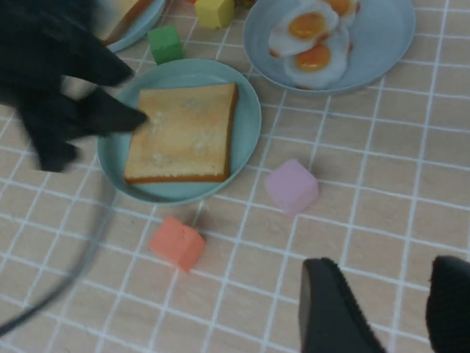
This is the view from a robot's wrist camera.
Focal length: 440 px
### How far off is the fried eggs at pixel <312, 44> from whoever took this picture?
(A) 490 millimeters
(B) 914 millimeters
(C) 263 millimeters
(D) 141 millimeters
A

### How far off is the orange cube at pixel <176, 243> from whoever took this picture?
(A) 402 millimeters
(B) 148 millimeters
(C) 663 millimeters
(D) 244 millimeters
A

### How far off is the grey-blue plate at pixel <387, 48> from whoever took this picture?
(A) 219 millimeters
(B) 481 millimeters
B

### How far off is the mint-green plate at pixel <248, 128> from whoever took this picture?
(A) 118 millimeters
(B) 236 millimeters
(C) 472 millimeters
C

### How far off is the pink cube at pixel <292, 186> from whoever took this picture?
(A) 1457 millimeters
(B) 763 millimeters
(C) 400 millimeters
C

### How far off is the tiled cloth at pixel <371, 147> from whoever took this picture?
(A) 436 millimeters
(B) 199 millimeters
A

